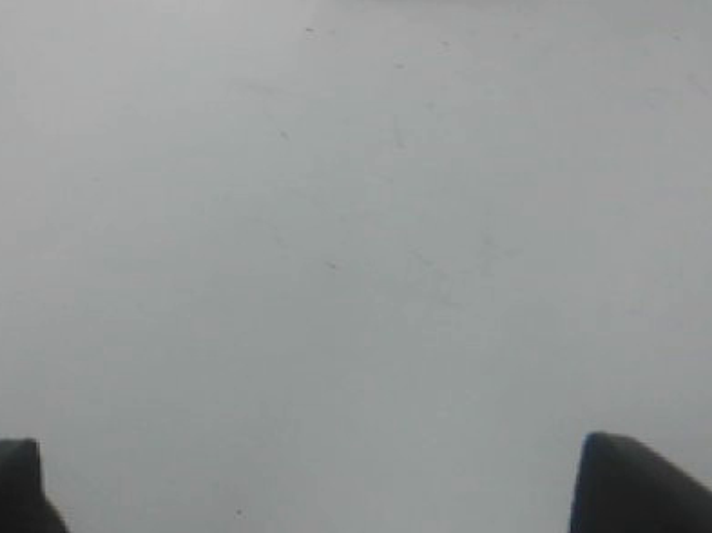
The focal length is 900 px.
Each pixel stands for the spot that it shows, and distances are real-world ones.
> What's the as-the-crow-flies distance from the spot at pixel [531, 457] to the spot at pixel [196, 162]?
about 21.1 centimeters
> Give the 3D distance separating the spot at pixel [33, 55] and the spot at pixel [497, 470].
about 31.9 centimeters
> Estimate depth: the spot at pixel [196, 162].
about 44.4 centimeters
> distance camera the spot at pixel [33, 55]
about 47.6 centimeters
> Can you see whether the spot at pixel [497, 470] or the spot at pixel [104, 207] is farther from the camera?
the spot at pixel [104, 207]
